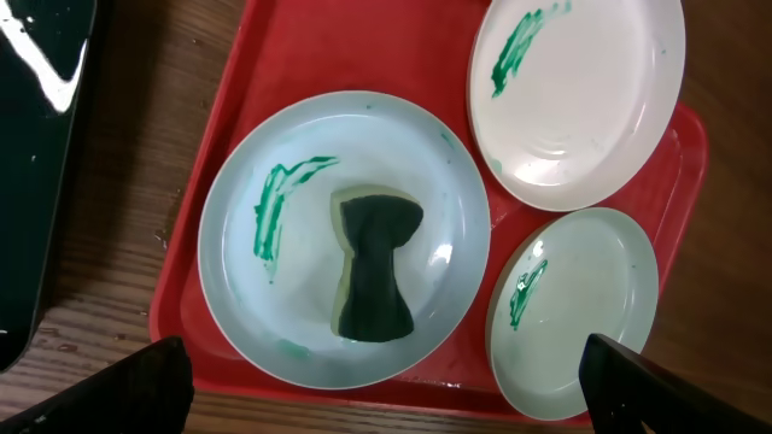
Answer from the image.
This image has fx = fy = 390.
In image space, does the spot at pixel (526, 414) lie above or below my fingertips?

below

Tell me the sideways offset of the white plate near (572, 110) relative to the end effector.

right 5.7 inches

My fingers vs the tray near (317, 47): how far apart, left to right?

left 1.6 inches

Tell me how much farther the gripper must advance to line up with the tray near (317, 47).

about 7.2 inches

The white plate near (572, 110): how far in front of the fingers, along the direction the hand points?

about 9.4 inches

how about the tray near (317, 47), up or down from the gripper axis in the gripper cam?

up

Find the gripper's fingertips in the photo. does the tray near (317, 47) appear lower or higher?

higher

